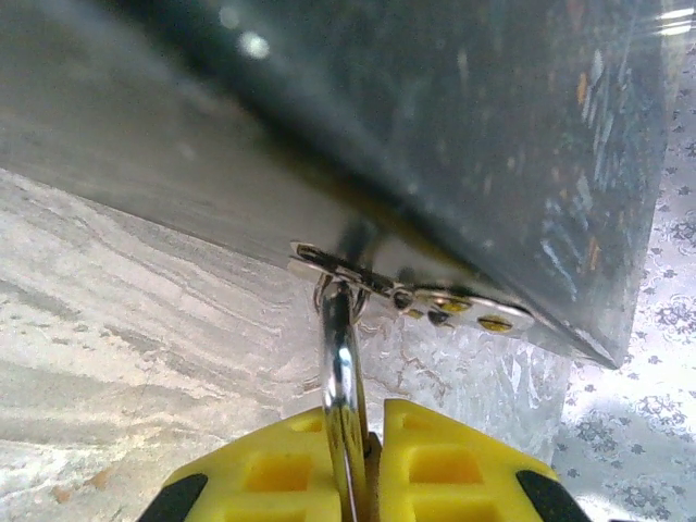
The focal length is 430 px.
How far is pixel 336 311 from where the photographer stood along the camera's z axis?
0.061 metres

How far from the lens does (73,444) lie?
0.302 feet

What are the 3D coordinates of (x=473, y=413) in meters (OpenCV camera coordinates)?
(0.079, 0.100, 0.281)

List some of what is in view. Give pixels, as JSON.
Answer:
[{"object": "hasp", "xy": [435, 301]}]

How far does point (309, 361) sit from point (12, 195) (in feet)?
0.318

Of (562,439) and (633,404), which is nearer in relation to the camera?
(633,404)

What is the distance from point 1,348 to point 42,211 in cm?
2.7

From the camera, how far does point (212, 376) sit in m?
0.118

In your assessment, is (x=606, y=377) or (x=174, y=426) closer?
(x=174, y=426)

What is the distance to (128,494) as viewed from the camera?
0.340 feet

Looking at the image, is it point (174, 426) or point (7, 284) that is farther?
point (174, 426)

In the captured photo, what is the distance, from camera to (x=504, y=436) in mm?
342

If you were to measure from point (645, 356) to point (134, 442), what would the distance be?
62.1cm

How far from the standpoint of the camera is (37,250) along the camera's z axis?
0.082 metres

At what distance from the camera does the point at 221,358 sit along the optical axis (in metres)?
0.119

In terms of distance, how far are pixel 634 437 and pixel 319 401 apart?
1.804 feet

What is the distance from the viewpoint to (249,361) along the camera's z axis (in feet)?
0.417

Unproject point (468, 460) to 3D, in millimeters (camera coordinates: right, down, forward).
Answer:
(18, 31, 66)
